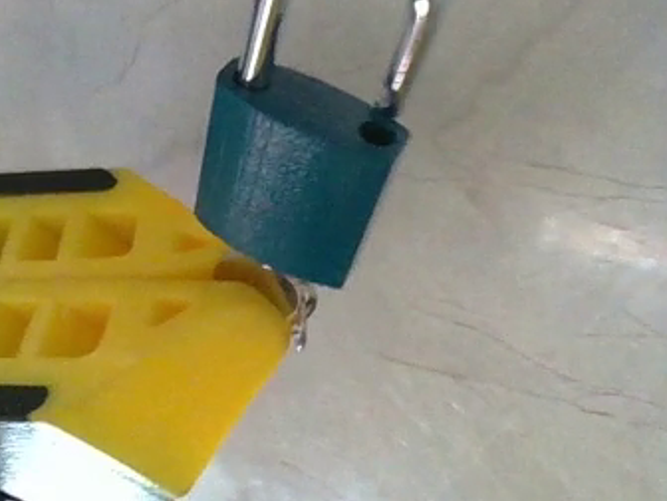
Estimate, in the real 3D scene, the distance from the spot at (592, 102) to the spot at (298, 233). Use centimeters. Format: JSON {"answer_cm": 6.2}
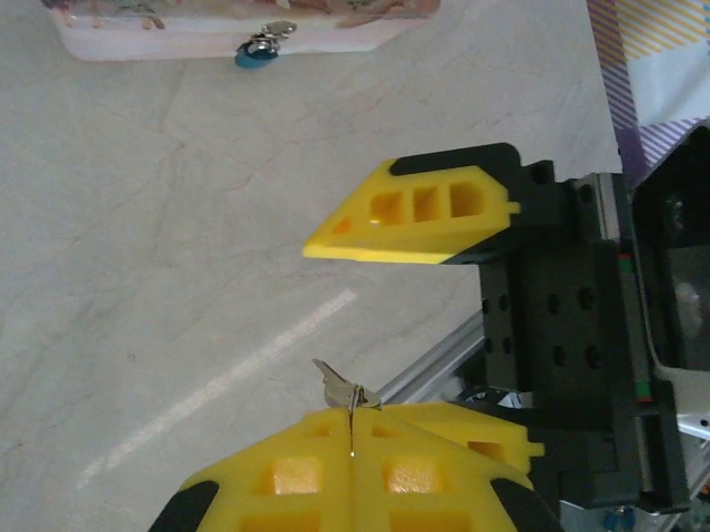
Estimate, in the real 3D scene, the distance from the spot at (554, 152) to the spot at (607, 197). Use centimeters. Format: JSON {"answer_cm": 41.7}
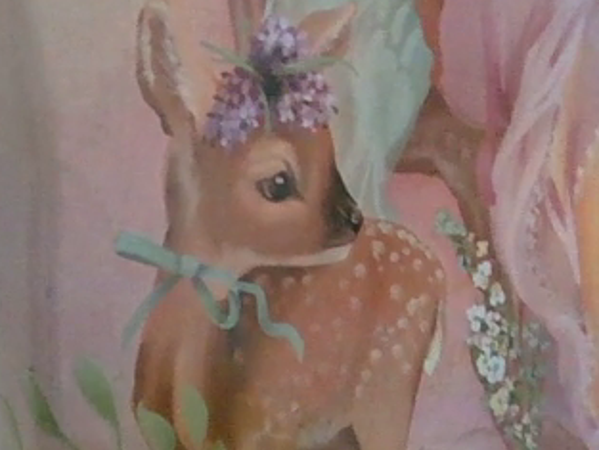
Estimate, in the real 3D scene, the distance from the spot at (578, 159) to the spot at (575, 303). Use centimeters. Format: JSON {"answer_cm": 2.1}
